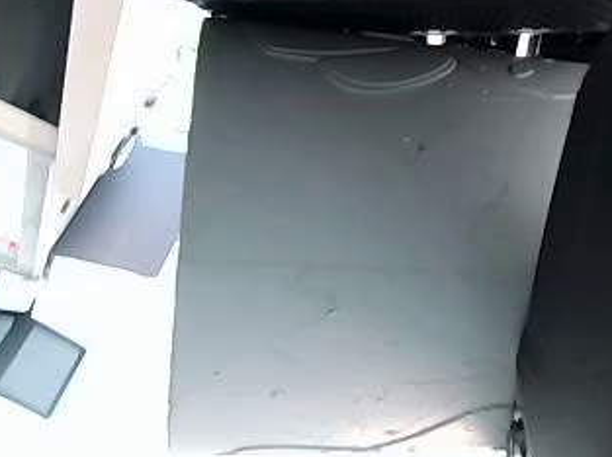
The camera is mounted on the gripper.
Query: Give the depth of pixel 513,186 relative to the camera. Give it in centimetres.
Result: around 7.4 centimetres
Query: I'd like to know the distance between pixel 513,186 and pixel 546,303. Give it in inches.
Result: around 0.6 inches
